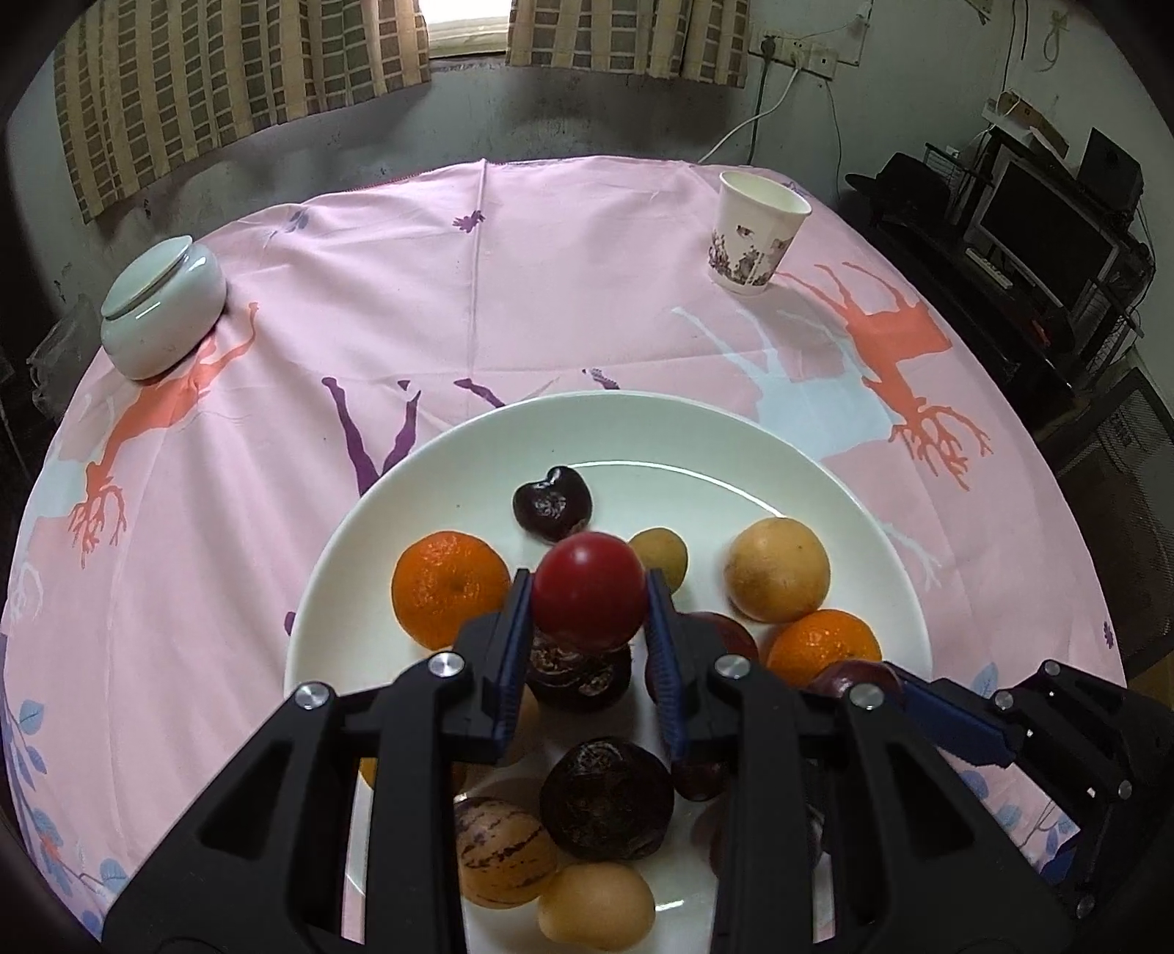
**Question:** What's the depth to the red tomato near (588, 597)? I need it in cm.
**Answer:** About 10.1cm

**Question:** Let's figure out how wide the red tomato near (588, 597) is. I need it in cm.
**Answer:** About 2.8cm

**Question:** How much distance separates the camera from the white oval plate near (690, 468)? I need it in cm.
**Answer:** About 20.5cm

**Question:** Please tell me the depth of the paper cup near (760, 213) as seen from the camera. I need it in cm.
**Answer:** About 25.7cm

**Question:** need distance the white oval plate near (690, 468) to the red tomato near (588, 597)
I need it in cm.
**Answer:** About 11.8cm

